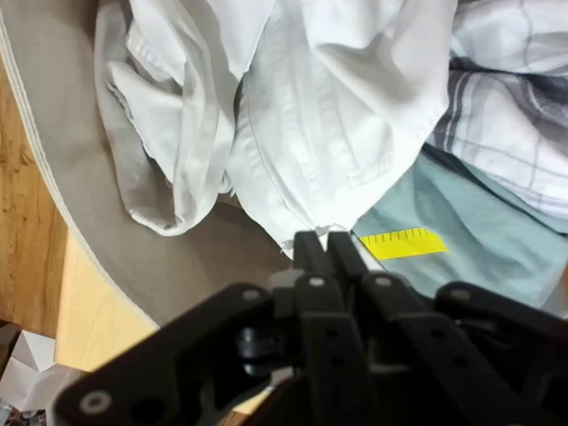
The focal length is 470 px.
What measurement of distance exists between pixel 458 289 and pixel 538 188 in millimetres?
171

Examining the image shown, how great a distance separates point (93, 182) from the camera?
0.298 m

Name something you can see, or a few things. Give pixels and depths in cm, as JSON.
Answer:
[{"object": "teal cloth", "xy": [501, 241], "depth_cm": 29.7}, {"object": "yellow strip", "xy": [404, 243], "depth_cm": 33.8}, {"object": "bag", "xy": [49, 69], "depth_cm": 26.2}, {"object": "plaid cloth", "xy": [545, 113], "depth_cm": 26.5}, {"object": "white short", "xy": [334, 113], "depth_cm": 30.1}]

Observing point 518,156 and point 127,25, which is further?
point 127,25

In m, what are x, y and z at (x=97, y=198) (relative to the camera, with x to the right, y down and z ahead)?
(-0.123, -0.010, 0.299)

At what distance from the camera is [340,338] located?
9.8 cm

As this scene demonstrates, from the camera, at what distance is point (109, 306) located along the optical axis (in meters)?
0.869

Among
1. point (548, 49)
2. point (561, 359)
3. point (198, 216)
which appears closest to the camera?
point (561, 359)

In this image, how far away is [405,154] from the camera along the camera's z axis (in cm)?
27.8

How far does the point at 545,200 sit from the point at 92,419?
264mm

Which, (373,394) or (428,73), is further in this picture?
(428,73)

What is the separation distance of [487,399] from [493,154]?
0.738 feet

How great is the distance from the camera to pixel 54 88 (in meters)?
0.267

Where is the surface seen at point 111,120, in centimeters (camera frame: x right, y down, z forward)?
(-12.0, -6.4, 31.7)

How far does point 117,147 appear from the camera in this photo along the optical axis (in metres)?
0.318

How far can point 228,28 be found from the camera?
0.323 metres

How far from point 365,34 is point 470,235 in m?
0.140

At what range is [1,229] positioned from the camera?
135.3cm
